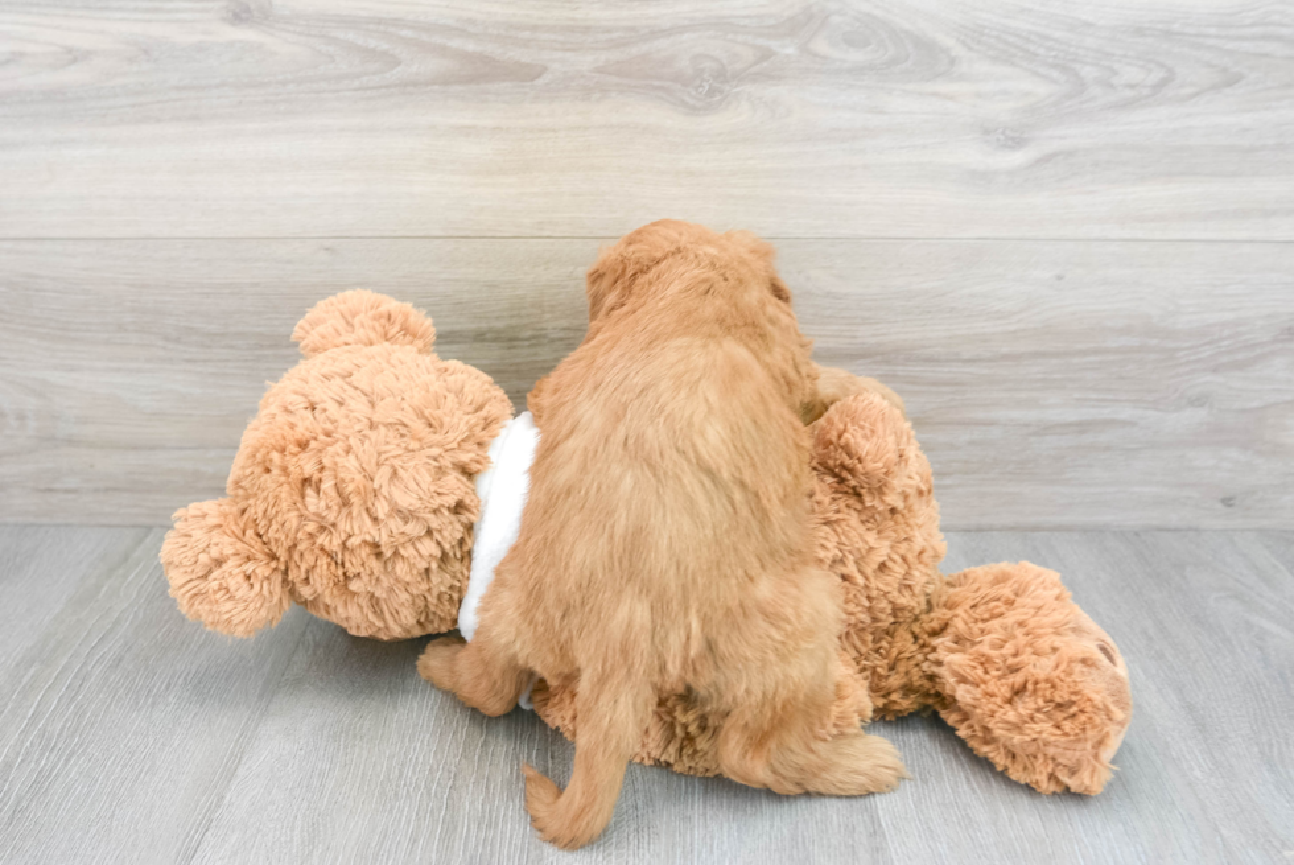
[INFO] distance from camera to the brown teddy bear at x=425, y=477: 57.3 cm
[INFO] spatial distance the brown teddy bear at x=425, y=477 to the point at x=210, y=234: 25.0 cm
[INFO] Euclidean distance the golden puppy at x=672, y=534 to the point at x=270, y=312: 35.6 cm
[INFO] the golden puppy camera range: 50.3 cm
